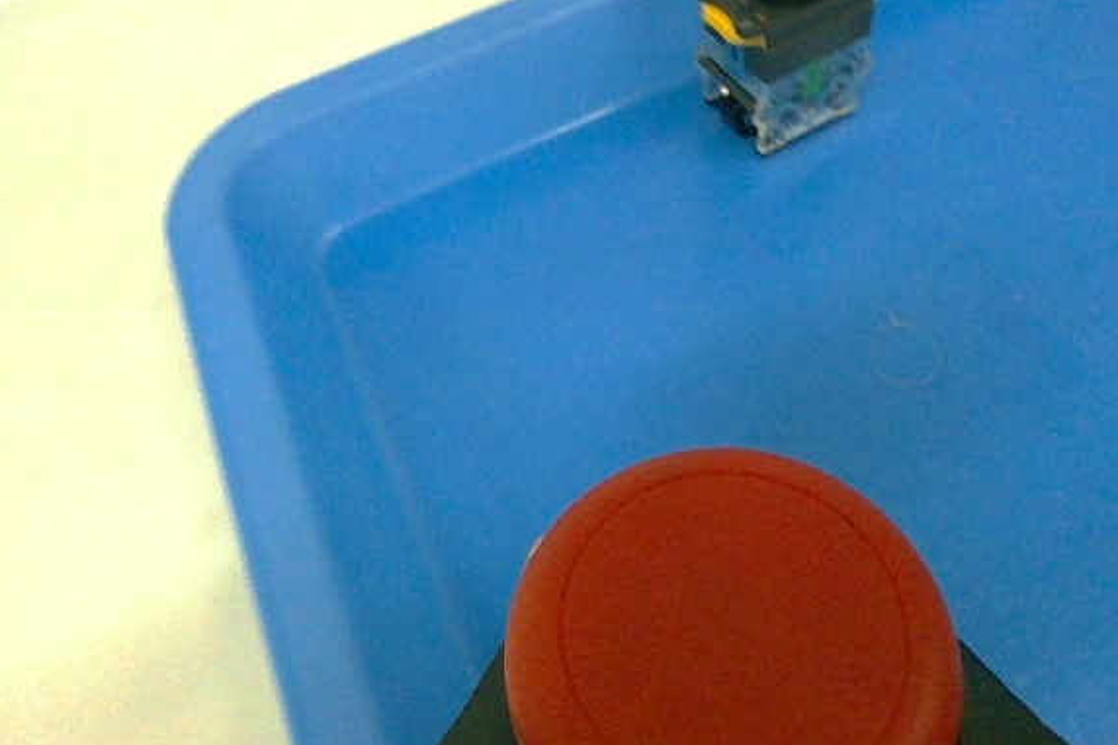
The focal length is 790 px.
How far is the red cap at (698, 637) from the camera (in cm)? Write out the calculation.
Actual size: about 4.0 cm
Opposite edges: (507, 637), (956, 637)
Apparent size = 956 - 507 = 449 px
Depth = focal length * actual size / apparent size = 790 * 4.0 / 449 = 7.0 cm
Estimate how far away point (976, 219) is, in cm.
19.7
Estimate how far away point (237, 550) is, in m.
0.168
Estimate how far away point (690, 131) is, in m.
0.217
